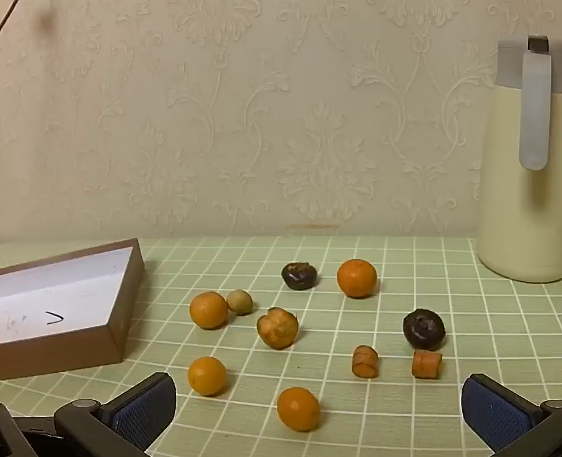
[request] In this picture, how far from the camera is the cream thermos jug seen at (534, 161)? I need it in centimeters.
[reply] roughly 35.2 cm
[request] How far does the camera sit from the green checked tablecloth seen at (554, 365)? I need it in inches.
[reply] roughly 12.6 in
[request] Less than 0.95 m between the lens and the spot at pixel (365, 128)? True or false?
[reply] true
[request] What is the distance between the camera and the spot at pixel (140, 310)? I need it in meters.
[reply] roughly 0.502 m
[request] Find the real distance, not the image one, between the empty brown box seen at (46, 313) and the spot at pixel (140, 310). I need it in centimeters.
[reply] roughly 14.5 cm
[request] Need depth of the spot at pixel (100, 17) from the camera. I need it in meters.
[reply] roughly 0.592 m
